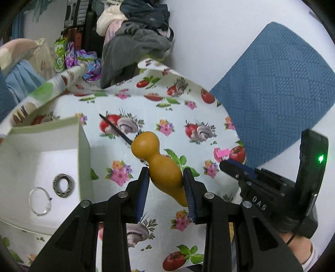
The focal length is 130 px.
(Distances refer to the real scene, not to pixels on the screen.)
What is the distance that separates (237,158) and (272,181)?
21.0 centimetres

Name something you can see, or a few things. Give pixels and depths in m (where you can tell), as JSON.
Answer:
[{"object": "yellow gourd-shaped ornament", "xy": [161, 165], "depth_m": 0.112}, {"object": "open white box", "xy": [83, 150], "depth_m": 0.182}, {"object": "thin clear bangle", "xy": [39, 201]}, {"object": "dark ring", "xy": [63, 185]}]

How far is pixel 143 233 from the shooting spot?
0.201 meters

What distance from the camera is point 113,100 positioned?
1.130ft

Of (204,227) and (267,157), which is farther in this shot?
(267,157)

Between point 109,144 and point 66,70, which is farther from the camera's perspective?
point 66,70

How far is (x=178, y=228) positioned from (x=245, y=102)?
42.5 centimetres

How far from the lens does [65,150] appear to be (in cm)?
22.3

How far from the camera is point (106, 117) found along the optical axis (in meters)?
0.306

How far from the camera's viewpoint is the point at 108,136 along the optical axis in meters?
0.283

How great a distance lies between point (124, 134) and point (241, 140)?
342mm

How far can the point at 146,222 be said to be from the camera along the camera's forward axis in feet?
0.697

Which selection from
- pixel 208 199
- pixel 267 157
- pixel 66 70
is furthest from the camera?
pixel 66 70

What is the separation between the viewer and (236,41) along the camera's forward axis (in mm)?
371

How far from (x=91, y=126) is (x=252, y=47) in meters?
0.566

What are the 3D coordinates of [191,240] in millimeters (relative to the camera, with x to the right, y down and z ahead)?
(61, 246, 235)

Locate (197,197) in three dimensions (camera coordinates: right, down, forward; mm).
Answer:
(21, 40, 79)

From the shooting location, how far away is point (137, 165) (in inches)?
10.74
